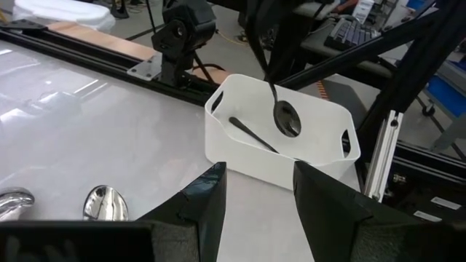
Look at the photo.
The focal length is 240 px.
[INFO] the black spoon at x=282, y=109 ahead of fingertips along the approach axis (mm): 273
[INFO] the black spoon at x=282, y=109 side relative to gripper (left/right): right
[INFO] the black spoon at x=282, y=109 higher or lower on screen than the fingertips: higher
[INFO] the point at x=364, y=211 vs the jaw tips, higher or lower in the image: lower
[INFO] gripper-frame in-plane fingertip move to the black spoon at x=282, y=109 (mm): right by 66, down by 38
